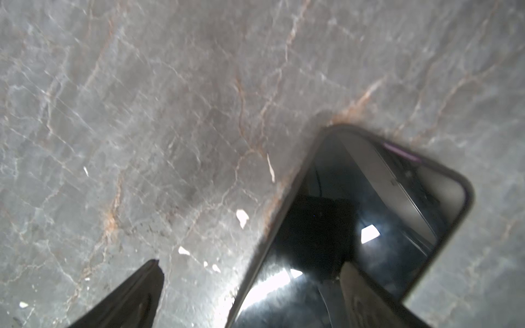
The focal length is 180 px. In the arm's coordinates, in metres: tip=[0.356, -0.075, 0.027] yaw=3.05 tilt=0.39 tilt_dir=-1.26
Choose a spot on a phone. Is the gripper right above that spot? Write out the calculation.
Phone: pixel (374, 207)
Spot straight below the gripper: (259, 248)
Error right in the picture ~ 0.062 m
Error up in the picture ~ 0.030 m
Picture right, in the arm's axes = (cos(yaw), sin(yaw)) = (cos(3.05), sin(3.05)) = (-0.996, 0.091)
Picture up, in the arm's axes = (-sin(yaw), cos(yaw)) = (-0.091, -0.996)
Move = error right * picture right + error up * picture up = 0.062 * (-0.996, 0.091) + 0.030 * (-0.091, -0.996) = (-0.064, -0.024) m
New position = tip + move = (0.356, -0.075) + (-0.064, -0.024) = (0.292, -0.099) m
Length of the move = sqrt((-0.064)**2 + (-0.024)**2) = 0.068 m
Lined up (within 0.02 m)? 0.068 >= 0.02, so no
